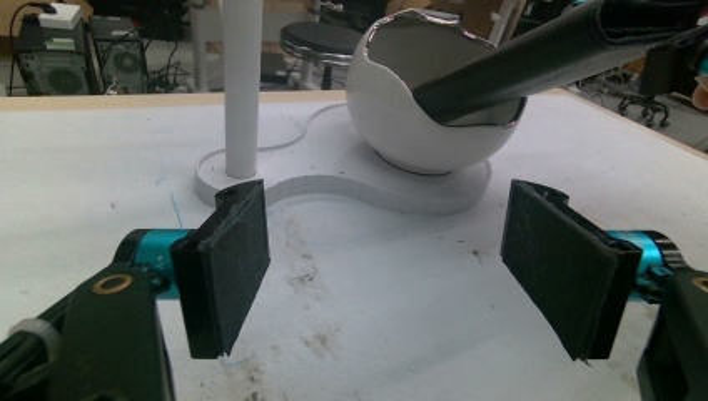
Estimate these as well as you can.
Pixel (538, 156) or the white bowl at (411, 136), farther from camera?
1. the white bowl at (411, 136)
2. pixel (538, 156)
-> 2
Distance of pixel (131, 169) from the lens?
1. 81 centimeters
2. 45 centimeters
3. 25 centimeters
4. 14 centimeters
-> 3
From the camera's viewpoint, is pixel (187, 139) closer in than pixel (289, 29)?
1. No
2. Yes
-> 2
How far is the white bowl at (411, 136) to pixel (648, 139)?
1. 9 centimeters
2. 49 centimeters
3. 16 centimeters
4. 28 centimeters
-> 2
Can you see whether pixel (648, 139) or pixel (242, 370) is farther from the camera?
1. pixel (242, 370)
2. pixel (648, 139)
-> 2
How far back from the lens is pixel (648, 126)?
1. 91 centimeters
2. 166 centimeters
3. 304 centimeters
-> 3
